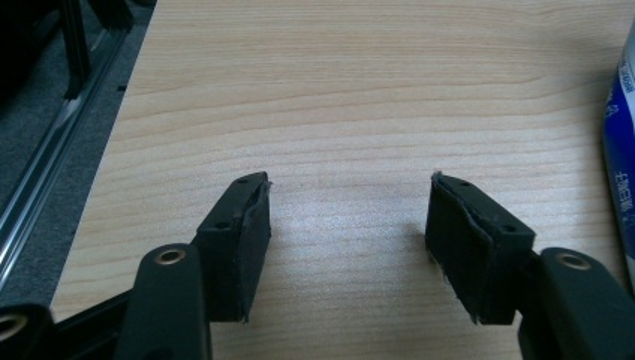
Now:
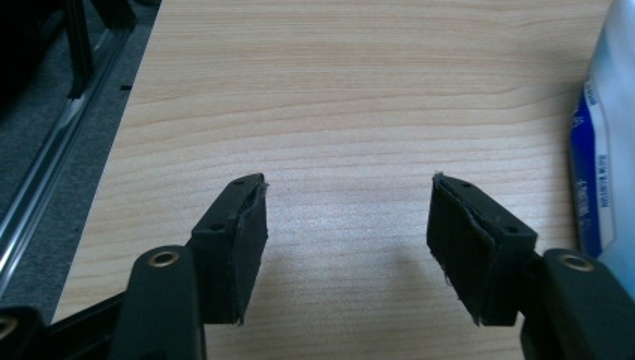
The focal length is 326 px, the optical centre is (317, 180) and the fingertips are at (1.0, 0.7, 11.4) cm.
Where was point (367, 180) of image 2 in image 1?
[386, 175]
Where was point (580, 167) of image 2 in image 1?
[617, 158]
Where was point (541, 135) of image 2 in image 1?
[570, 126]
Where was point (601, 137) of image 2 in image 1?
out of view
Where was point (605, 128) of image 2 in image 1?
out of view
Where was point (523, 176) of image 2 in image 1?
[553, 169]
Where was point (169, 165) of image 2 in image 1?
[171, 160]
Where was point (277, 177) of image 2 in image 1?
[288, 172]
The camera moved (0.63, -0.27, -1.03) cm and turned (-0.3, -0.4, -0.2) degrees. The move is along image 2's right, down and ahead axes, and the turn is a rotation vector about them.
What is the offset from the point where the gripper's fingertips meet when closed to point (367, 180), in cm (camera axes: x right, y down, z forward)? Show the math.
Same point in image 1: (386, 175)
Lens distortion: small
With the camera's turn undone = (386, 175) rotated by (0.3, 0.4, 0.2) degrees = (388, 174)
Shift in x = 388 - 367 = 21 px
Pixels from centre = 388 - 317 = 71 px
Depth = (focal length × move right - pixels from centre × move ahead) / shift = (326 × 0.63 - 71 × (-1.03)) / 21 = (205.38 - (-73.13)) / 21 = 278.51 / 21 = 13.3 cm
Right of the camera = (x - centre x) × depth / focal length = (367 - 317) × 13.3 / 326 = 2.0 cm
Down from the camera = (y - centre y) × depth / focal length = (180 - 180) × 13.3 / 326 = 0.0 cm
Offset = (right, down, depth) - fingertips = (2.0, 0.0, 13.3) - (1.0, 0.7, 11.4) = (1.0, -0.7, 1.9) cm
Between the fingers? no
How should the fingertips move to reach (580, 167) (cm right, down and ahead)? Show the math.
Same point in image 1: (617, 158)
Lens distortion: small
With the camera's turn undone = (617, 158) rotated by (0.3, 0.4, 0.2) degrees = (621, 157)
Shift in x = 621 - 580 = 41 px
Pixels from centre = 621 - 317 = 304 px
Depth = (focal length × move right - pixels from centre × move ahead) / shift = (326 × 0.63 - 304 × (-1.03)) / 41 = (205.38 - (-313.12)) / 41 = 518.5 / 41 = 12.6 cm
Right of the camera = (x - centre x) × depth / focal length = (580 - 317) × 12.6 / 326 = 10.2 cm
Down from the camera = (y - centre y) × depth / focal length = (167 - 180) × 12.6 / 326 = -0.5 cm
Offset = (right, down, depth) - fingertips = (10.2, -0.5, 12.6) - (1.0, 0.7, 11.4) = (9.2, -1.2, 1.2) cm
Between the fingers? no
